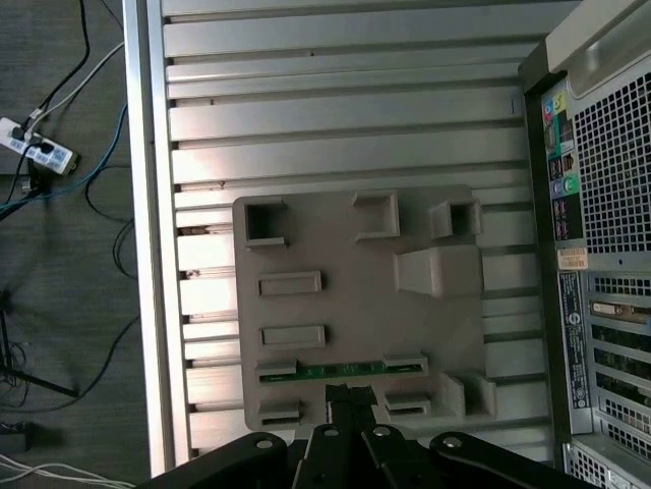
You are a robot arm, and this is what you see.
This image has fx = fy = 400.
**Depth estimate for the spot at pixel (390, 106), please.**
0.374m.

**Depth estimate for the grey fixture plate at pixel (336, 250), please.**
0.360m.

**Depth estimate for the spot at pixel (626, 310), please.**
0.304m.

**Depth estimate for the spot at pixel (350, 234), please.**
0.361m.

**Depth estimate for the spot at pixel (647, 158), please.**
0.254m.

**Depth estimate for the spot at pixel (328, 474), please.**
0.090m.

